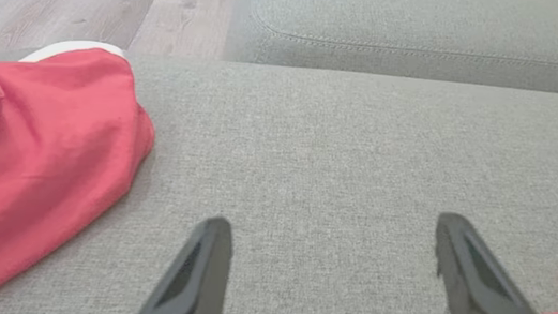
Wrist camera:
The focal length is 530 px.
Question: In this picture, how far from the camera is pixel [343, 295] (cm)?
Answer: 23.1 centimeters

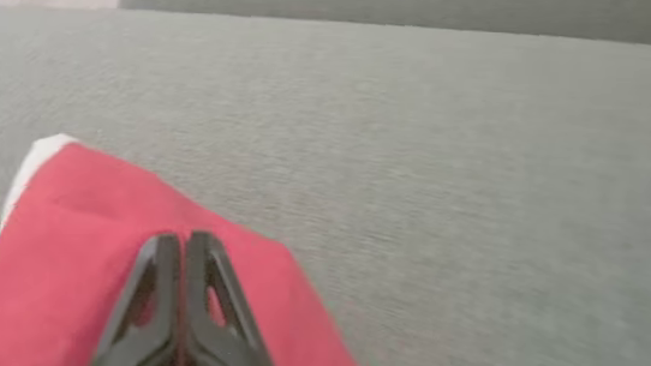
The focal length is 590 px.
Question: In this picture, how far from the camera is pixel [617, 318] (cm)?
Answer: 21.8 centimeters

